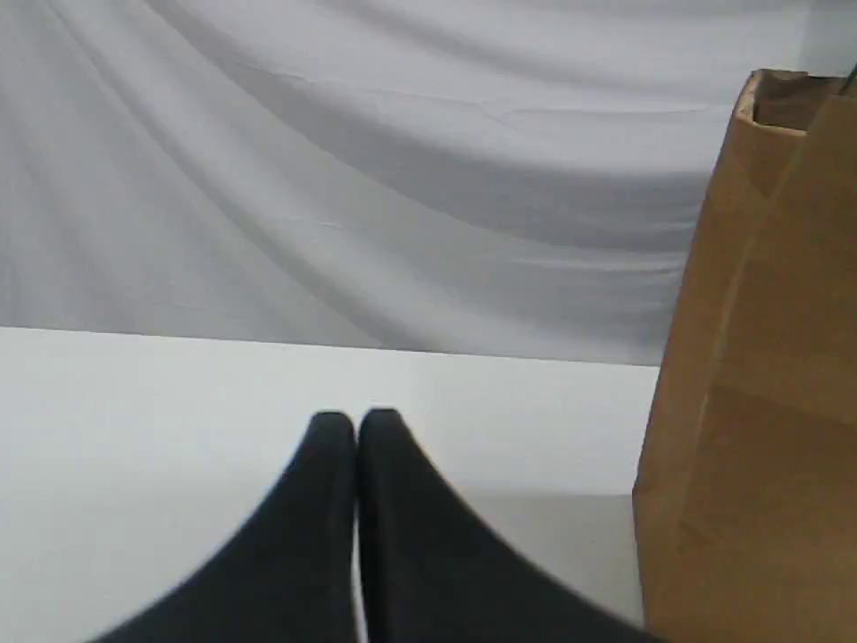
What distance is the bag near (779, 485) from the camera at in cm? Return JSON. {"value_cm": 34.2}
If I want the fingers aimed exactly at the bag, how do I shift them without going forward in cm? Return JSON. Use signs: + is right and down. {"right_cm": 18.4, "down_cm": 13.1}
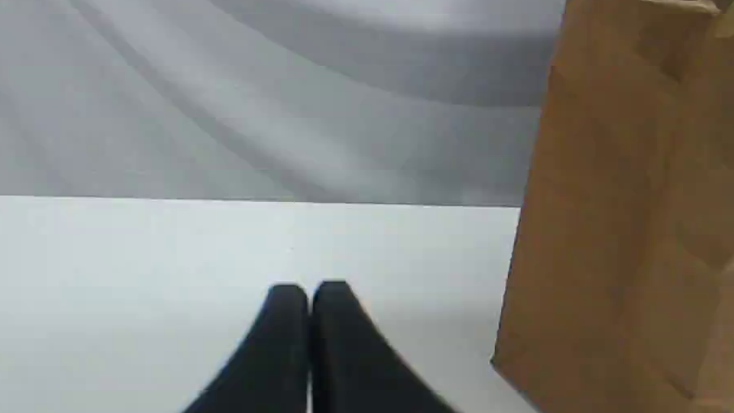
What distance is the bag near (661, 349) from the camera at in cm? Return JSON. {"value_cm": 35.0}
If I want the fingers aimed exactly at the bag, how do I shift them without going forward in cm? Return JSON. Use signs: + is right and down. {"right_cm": 17.3, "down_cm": 13.5}
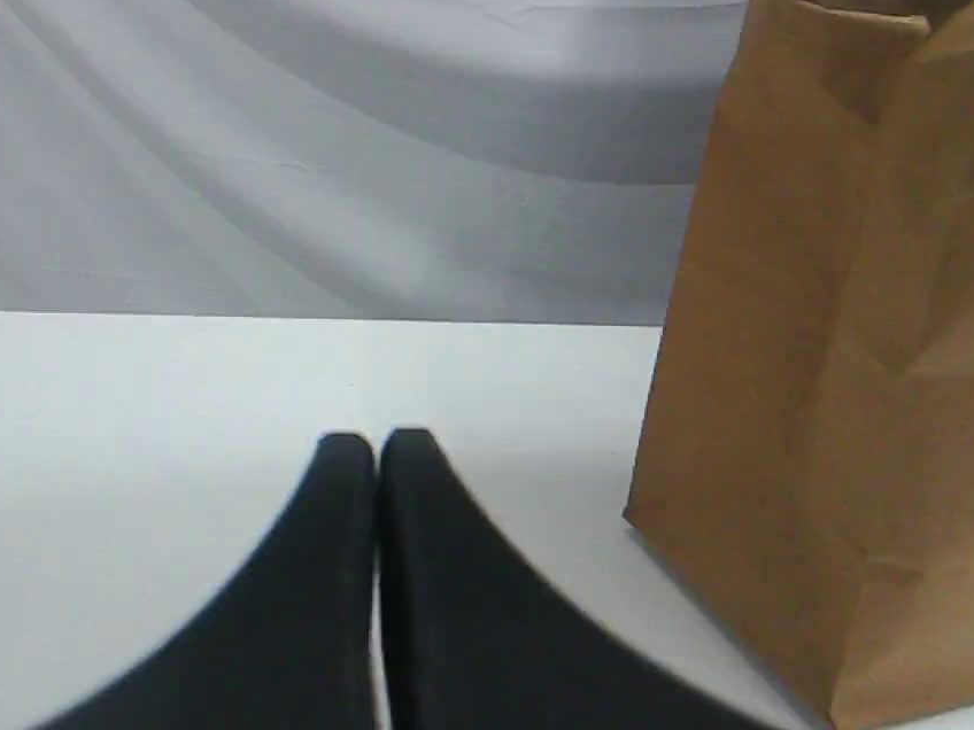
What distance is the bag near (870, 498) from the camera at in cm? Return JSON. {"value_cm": 33.4}
